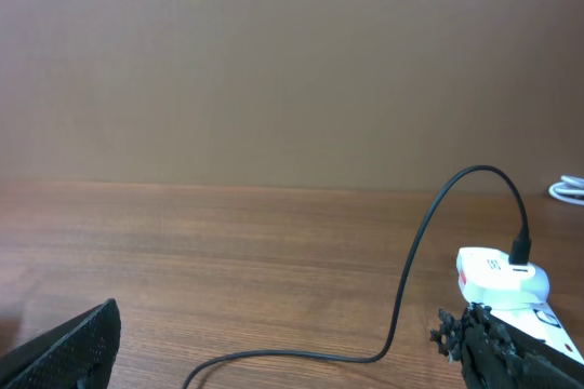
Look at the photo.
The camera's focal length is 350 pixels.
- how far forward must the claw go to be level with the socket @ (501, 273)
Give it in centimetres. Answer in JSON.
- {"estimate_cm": 17.7}
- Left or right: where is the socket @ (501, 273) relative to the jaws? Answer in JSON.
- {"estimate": "right"}
